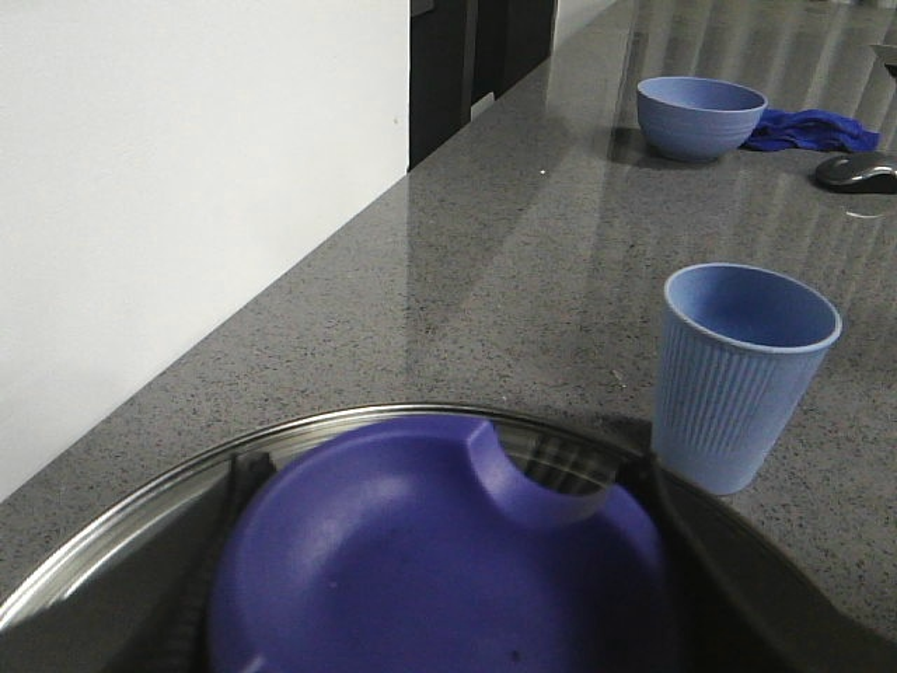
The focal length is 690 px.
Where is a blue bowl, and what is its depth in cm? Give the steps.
Location: (693, 118)
Edge pixels: (637, 113), (754, 126)
Size in pixels = √((754 - 637)² + (126 - 113)²) = 118 px
True size ≈ 13.1 cm
Distance from the camera = focal length · true size / size in pixels = 690 · 13.1 / 118 = 76.6 cm
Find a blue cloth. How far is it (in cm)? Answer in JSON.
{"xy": [810, 129], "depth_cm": 90.0}
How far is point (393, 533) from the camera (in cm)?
10.8
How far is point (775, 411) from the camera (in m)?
0.342
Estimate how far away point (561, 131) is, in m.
0.918
